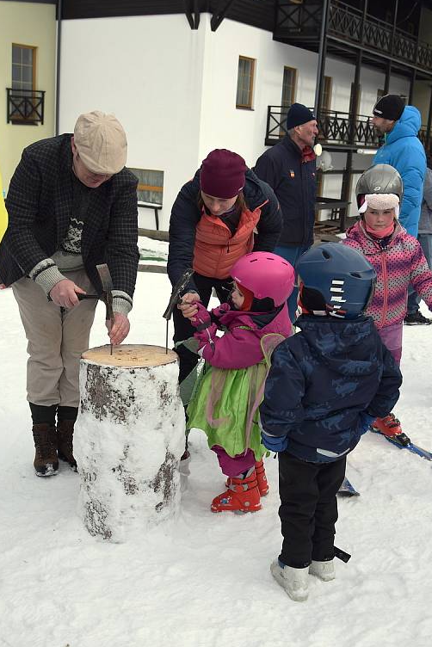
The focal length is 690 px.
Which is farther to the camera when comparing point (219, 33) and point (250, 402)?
point (219, 33)

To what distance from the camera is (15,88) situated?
16.1 m

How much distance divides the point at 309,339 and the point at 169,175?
13.3m

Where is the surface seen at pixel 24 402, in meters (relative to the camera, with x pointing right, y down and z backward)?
(-1.26, 0.52, -4.53)

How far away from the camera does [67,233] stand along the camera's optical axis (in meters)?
3.27

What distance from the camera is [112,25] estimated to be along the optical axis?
1539cm

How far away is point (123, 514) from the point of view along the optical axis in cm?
291

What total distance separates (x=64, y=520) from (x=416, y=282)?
2.20m

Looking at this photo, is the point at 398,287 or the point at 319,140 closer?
the point at 398,287

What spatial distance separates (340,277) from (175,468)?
120 cm

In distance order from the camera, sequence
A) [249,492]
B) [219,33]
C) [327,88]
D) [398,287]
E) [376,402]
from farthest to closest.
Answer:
[327,88]
[219,33]
[398,287]
[249,492]
[376,402]

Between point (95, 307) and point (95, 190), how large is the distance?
65cm

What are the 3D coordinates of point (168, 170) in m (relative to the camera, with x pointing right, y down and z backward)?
(-1.06, -3.38, -15.22)

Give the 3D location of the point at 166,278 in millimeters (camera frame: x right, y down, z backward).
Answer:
(-630, -575, -8756)

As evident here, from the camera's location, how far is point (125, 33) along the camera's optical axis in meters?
15.2

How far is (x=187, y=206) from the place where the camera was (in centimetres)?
334

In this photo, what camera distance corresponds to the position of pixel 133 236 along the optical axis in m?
3.42

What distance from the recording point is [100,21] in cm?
1554

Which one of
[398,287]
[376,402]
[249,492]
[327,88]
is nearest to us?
[376,402]

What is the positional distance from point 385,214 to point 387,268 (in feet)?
0.94

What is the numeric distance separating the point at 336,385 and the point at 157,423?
828mm

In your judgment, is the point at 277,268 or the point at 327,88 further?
the point at 327,88

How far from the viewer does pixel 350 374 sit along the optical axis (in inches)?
96.8
